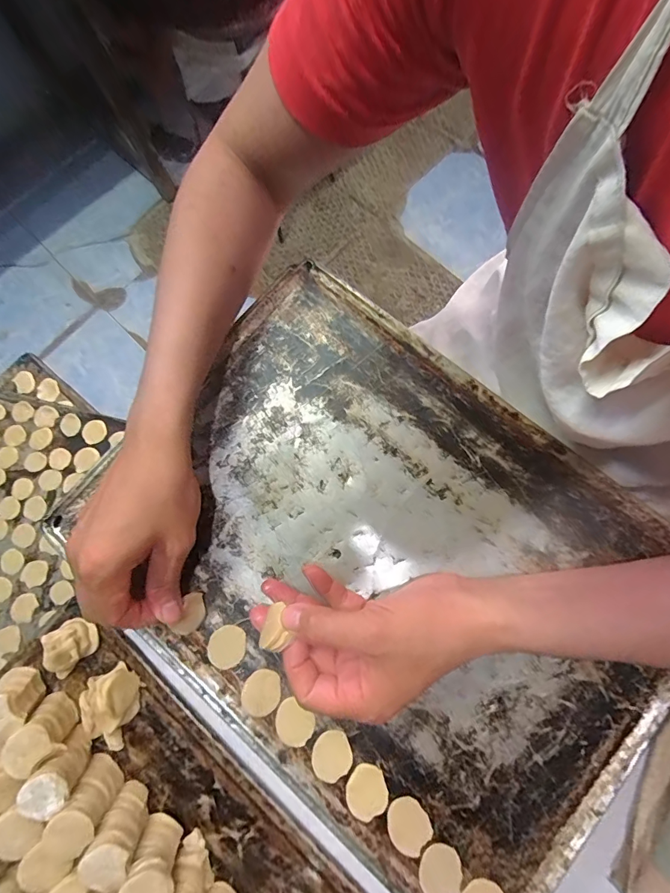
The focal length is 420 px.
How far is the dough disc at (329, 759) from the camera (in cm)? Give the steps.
Endpoints: (332, 729), (332, 784)
Real span ~ 4.1 cm
Span in the image = 784 - 729 = 55 px
Depth = focal length * real span / span in the image = 420 * 4.1 / 55 = 31.3 cm
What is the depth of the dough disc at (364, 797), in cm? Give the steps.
Endpoints: (366, 763), (366, 823)
Real span ~ 4.4 cm
Span in the image = 823 - 763 = 60 px
Depth = focal length * real span / span in the image = 420 * 4.4 / 60 = 30.8 cm
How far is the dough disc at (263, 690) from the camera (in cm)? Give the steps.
Endpoints: (261, 668), (261, 718)
Real span ~ 3.8 cm
Span in the image = 718 - 668 = 50 px
Depth = focal length * real span / span in the image = 420 * 3.8 / 50 = 31.9 cm
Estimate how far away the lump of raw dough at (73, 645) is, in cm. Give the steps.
Endpoints: (43, 667), (94, 623)
Real span ~ 5.3 cm
Span in the image = sqrt((94 - 43)**2 + (667 - 623)**2) = 67 px
Depth = focal length * real span / span in the image = 420 * 5.3 / 67 = 33.2 cm
